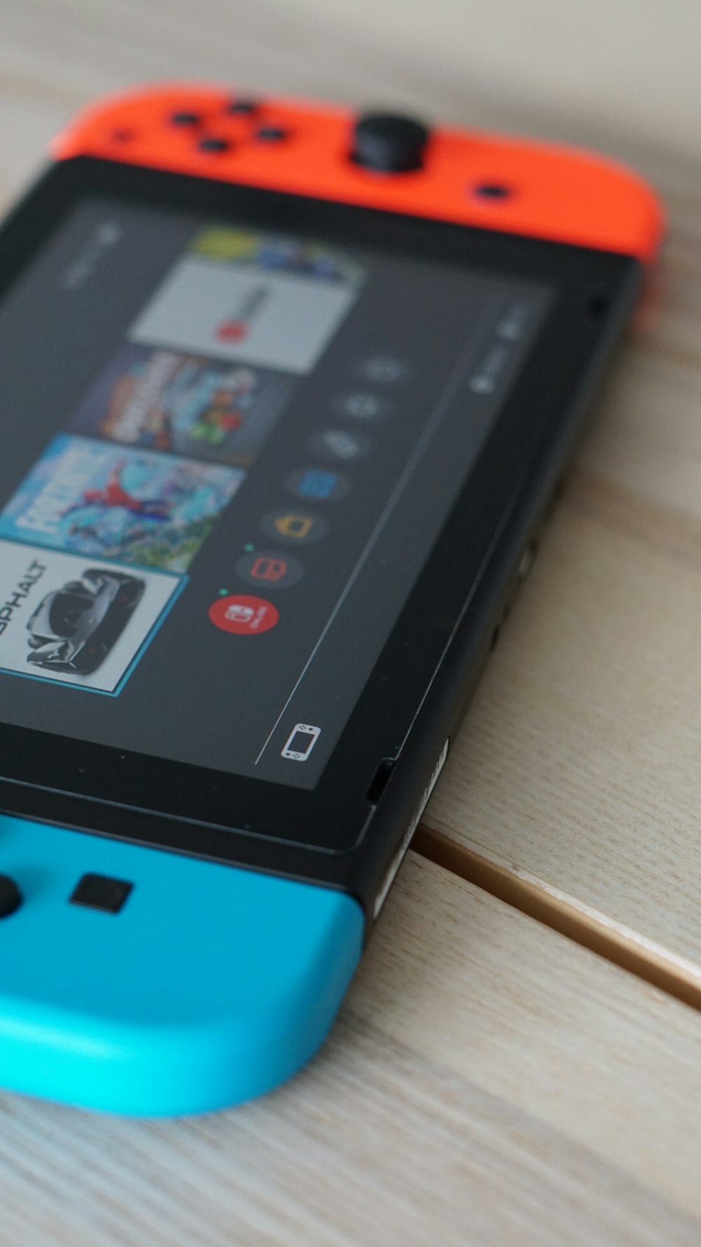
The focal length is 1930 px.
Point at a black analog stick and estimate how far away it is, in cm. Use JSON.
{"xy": [390, 142], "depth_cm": 32.4}
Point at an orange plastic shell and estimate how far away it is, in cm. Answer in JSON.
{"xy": [331, 174], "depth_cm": 32.6}
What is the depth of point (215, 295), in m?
0.302
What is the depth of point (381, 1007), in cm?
23.2
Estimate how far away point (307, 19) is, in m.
0.393
